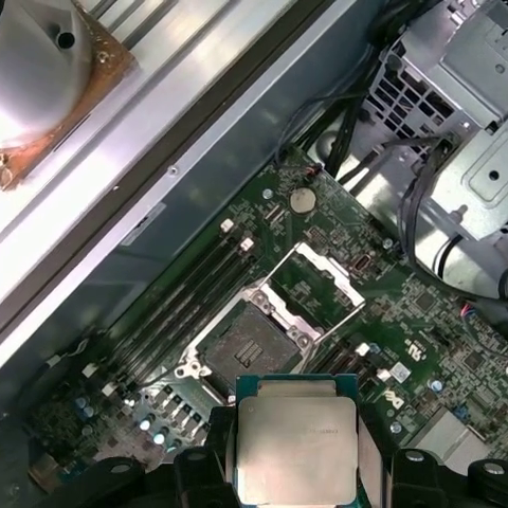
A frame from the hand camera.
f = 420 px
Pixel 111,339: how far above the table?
2.0cm
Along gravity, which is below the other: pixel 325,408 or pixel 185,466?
Pixel 325,408
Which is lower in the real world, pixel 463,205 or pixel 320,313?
Pixel 320,313
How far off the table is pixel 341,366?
2.0cm
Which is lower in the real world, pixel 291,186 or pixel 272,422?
Pixel 291,186
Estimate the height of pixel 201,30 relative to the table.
0.0cm
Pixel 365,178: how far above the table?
0.0cm
